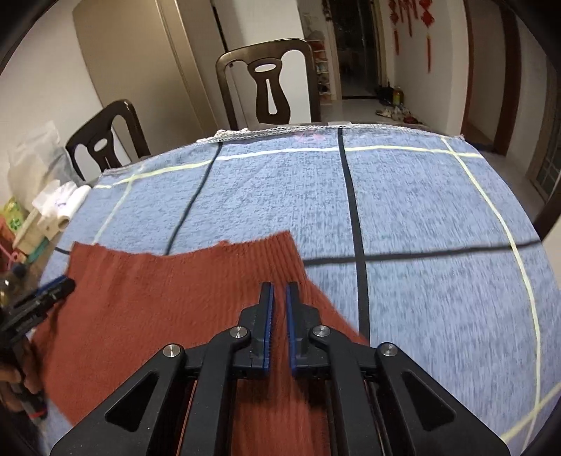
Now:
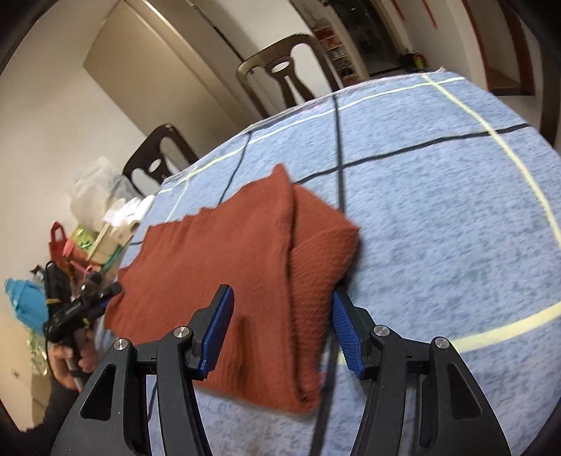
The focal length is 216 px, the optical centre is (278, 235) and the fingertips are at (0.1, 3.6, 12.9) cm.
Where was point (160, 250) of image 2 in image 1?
[87, 288]
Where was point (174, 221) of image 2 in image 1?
[106, 248]
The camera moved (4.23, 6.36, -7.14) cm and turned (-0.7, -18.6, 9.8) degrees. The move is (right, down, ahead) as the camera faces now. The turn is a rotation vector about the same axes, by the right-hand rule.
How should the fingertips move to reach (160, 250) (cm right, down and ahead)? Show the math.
In image 1: (87, 288)
Lens distortion: too large to triangulate
Depth ~ 28.2 cm
Right of the camera ~ -17.2 cm
Down from the camera ~ 2.2 cm
Offset = (right, down, depth) - fingertips = (-17.2, 2.2, 28.2) - (0.1, 3.6, 12.9) = (-17.3, -1.4, 15.3) cm
Between the fingers? no
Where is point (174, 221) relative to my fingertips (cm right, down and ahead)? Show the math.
In image 1: (106, 248)
Lens distortion: too large to triangulate
Depth ~ 31.6 cm
Right of the camera ~ -16.6 cm
Down from the camera ~ -2.2 cm
Offset = (right, down, depth) - fingertips = (-16.6, -2.2, 31.6) - (0.1, 3.6, 12.9) = (-16.7, -5.8, 18.7) cm
Between the fingers? no
